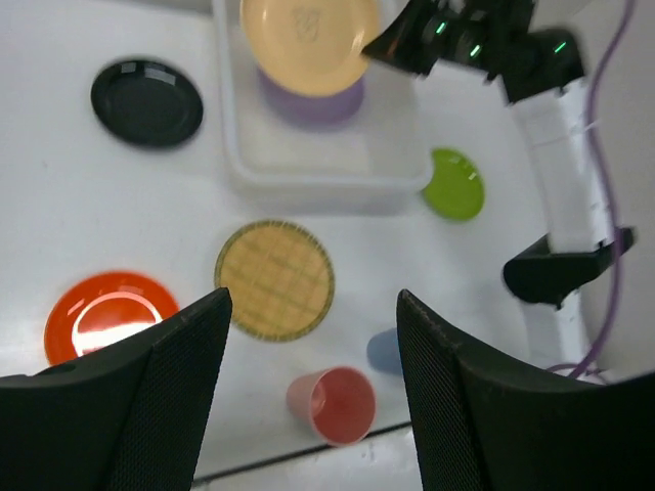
Is the pink cup seen at (333, 399) to your left, gripper-wise? Yes or no? Answer: No.
How far in front of the end effector tip, along its axis, is the pink cup seen at (333, 399)? Answer: 4.1 in.
